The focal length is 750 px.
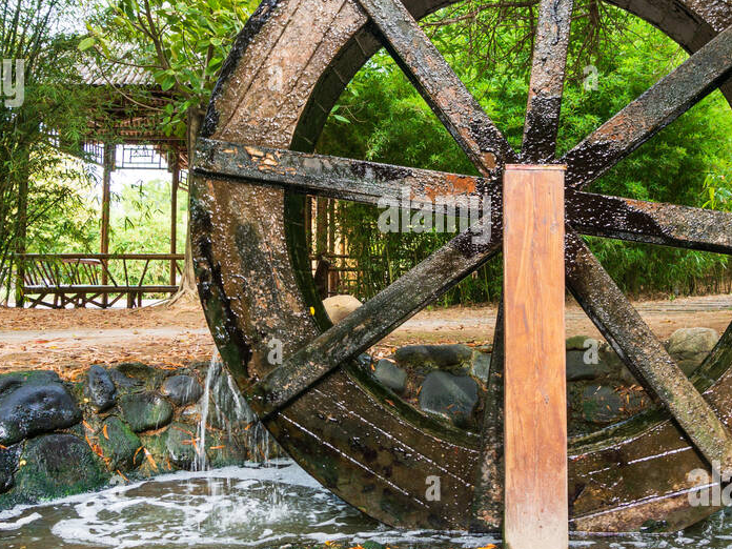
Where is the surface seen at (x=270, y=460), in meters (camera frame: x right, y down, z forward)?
(-0.56, 1.12, 4.60)

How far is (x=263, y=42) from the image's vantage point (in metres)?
3.36

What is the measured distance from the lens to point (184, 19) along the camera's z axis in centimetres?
486

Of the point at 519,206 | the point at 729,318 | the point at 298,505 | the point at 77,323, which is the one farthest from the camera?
the point at 77,323

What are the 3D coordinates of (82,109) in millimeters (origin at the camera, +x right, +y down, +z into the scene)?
(-3135, -1843, 8664)

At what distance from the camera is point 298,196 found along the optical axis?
3.73m

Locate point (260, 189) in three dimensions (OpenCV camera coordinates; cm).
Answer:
(-45, -37, 331)

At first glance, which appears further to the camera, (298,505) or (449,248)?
(298,505)

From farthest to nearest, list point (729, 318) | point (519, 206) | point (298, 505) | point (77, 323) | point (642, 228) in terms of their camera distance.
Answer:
point (77, 323) > point (729, 318) > point (298, 505) > point (642, 228) > point (519, 206)

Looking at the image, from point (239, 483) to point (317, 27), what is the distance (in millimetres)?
2476

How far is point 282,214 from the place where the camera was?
10.8 ft

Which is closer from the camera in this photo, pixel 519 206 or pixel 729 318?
pixel 519 206

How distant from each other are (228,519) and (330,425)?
876mm

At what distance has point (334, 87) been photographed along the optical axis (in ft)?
11.9

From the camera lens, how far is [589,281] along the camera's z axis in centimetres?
295

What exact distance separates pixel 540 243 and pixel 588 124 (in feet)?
17.2

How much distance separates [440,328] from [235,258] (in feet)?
10.9

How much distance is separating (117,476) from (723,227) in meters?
3.30

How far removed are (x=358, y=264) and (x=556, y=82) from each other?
210 inches

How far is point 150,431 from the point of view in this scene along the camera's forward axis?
4.37m

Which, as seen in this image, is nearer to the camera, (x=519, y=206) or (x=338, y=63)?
(x=519, y=206)

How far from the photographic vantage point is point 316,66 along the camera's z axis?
334 centimetres

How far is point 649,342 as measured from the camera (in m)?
2.95
